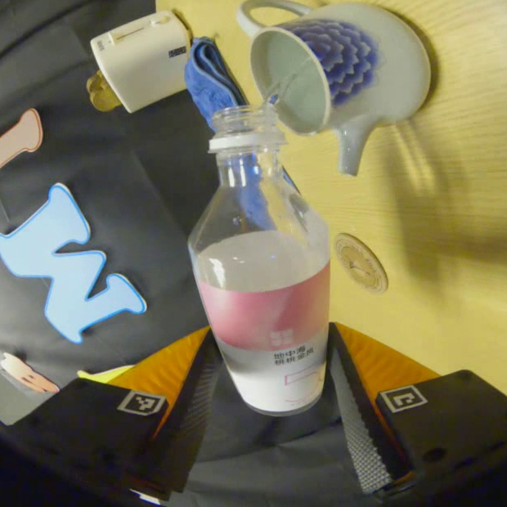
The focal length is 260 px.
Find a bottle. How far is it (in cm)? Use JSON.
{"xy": [259, 240], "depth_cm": 9.6}
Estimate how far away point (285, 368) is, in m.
0.11
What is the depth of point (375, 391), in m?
0.07
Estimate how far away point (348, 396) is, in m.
0.08
